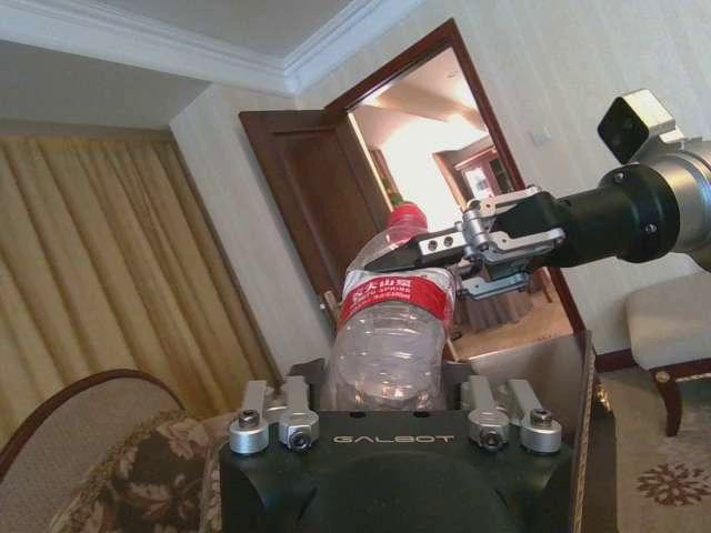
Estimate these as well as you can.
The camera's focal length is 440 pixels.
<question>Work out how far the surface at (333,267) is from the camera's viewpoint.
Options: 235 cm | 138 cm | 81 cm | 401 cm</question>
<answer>235 cm</answer>
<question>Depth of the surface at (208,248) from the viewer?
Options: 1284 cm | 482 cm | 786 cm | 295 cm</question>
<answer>295 cm</answer>
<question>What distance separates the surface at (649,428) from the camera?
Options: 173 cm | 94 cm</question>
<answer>173 cm</answer>
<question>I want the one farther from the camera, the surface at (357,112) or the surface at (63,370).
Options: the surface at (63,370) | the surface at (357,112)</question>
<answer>the surface at (357,112)</answer>
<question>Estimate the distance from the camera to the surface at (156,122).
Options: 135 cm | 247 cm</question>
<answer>247 cm</answer>
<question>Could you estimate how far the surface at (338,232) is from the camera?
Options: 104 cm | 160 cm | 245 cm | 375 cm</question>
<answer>245 cm</answer>
